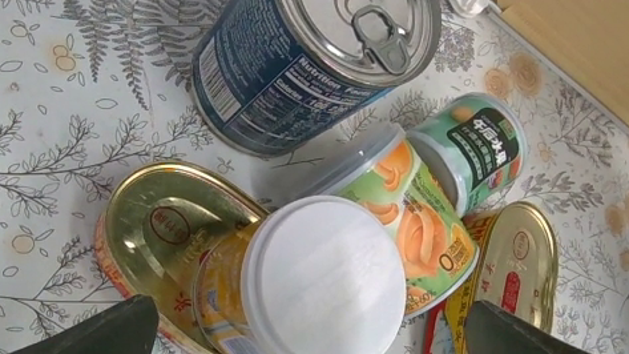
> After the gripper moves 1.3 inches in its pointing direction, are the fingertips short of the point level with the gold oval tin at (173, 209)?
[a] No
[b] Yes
[b]
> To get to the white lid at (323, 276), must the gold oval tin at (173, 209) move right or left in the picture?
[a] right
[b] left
[a]
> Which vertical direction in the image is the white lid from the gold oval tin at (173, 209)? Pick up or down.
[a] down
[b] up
[a]
